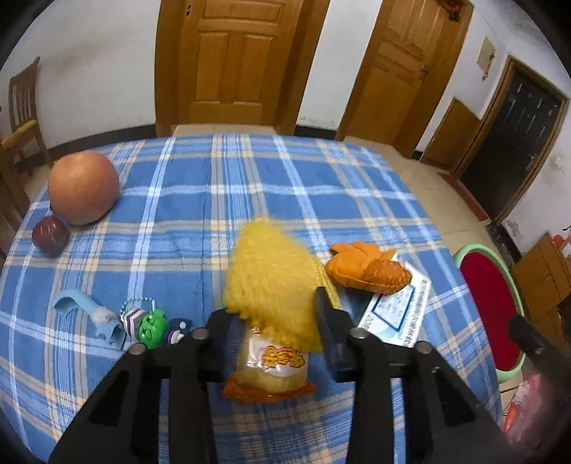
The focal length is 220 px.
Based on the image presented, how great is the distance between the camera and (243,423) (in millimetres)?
91

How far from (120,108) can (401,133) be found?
246.1 cm

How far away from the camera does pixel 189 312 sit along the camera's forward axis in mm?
129

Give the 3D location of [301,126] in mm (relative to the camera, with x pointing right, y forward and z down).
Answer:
(137, 1459, -803)

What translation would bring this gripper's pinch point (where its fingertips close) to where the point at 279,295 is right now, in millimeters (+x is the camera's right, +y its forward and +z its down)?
(-1, -25, -6)

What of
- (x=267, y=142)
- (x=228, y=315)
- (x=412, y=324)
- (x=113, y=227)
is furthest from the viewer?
(x=267, y=142)

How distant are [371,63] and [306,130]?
744 mm

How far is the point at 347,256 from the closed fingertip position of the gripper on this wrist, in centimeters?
4.8

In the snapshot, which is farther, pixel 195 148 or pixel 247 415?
pixel 195 148

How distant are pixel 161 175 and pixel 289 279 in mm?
184

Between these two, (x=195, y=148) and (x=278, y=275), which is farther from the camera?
(x=195, y=148)

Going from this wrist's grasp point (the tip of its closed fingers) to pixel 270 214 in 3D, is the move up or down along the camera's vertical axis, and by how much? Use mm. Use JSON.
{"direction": "up", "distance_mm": 55}

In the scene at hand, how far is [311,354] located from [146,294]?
119 mm

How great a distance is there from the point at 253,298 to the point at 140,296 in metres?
0.090

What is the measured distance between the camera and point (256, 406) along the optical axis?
0.328ft

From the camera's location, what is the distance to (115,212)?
16.2 centimetres

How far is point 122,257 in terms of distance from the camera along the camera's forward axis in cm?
13.9

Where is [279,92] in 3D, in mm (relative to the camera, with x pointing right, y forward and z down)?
(-23, 1388, -1075)

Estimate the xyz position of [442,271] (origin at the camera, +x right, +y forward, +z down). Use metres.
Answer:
(0.180, 0.198, 0.040)

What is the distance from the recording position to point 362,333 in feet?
0.250

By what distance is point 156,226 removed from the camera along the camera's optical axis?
165 millimetres

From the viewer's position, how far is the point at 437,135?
1.706 meters

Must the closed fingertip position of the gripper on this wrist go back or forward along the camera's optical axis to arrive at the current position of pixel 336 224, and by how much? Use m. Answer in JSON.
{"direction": "forward", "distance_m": 0.077}

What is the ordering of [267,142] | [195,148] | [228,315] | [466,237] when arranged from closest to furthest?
[228,315]
[195,148]
[267,142]
[466,237]

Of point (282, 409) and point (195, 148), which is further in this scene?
point (195, 148)

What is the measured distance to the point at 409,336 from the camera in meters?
0.125

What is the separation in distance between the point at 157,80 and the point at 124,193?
1.291 m
